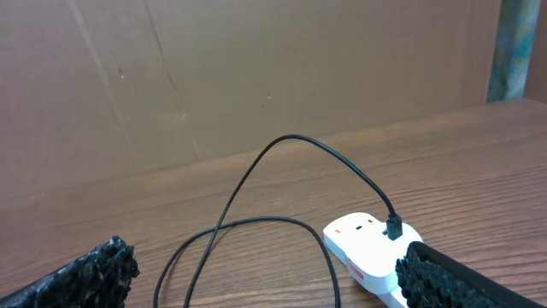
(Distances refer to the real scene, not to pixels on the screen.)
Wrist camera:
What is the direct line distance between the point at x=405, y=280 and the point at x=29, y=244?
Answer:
About 61.9 cm apart.
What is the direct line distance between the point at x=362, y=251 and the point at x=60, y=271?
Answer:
About 23.8 cm apart.
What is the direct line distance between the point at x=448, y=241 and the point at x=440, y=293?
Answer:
About 28.1 cm apart.
